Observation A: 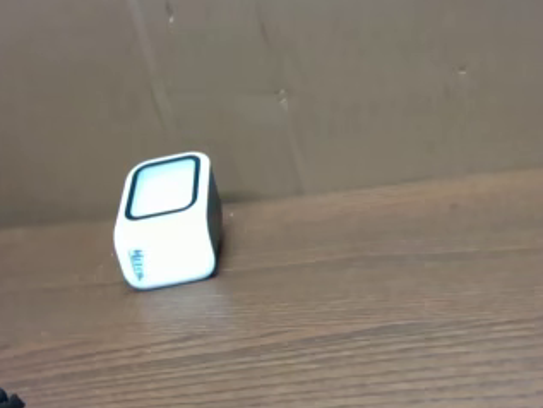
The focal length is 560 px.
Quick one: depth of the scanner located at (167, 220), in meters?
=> 0.514
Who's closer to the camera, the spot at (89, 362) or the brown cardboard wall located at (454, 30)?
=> spot at (89, 362)
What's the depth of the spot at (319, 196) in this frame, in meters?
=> 0.640
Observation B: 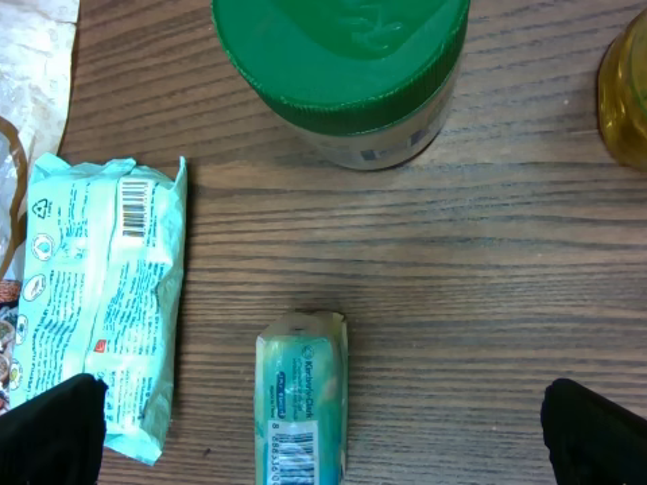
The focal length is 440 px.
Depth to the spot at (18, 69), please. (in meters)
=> 0.208
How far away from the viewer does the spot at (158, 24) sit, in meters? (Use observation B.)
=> 0.209
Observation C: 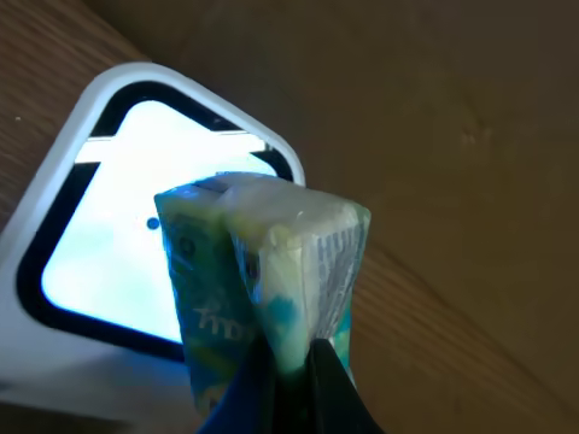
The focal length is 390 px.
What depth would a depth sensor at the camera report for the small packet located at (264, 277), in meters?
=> 0.079
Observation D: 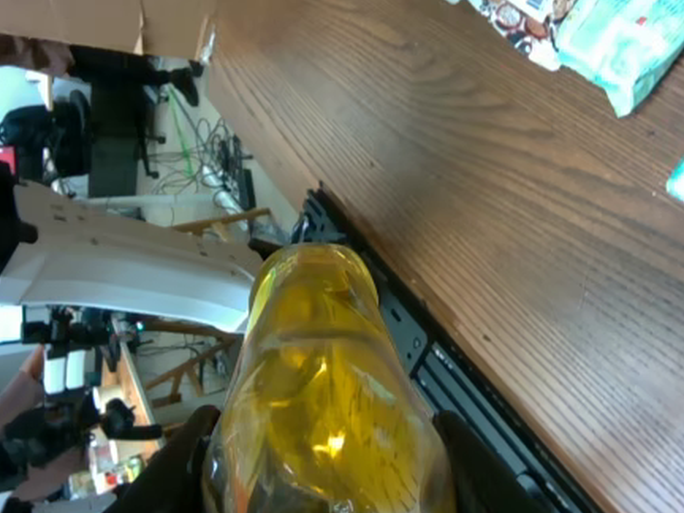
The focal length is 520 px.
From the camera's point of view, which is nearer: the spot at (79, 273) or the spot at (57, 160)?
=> spot at (79, 273)
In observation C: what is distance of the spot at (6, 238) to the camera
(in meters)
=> 0.116
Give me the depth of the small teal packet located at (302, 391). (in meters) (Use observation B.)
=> 0.140
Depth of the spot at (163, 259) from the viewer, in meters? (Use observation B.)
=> 0.185
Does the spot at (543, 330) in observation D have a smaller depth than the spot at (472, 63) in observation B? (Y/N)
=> N
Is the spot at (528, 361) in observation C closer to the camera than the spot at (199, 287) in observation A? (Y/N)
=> Y
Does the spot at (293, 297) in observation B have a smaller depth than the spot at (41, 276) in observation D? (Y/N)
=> Y
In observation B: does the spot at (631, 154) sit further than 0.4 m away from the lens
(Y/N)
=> N
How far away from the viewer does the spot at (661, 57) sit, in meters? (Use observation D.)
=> 0.288
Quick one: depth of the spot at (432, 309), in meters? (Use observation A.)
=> 0.403
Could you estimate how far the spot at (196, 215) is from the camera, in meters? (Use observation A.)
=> 0.514
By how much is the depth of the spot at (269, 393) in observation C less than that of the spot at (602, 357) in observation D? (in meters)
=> 0.292
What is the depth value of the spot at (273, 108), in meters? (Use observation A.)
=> 0.622
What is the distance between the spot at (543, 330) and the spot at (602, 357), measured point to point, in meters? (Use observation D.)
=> 0.048
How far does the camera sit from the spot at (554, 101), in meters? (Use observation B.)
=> 0.173
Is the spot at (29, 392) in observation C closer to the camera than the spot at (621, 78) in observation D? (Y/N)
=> Y
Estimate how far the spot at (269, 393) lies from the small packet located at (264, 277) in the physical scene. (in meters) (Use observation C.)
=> 0.022
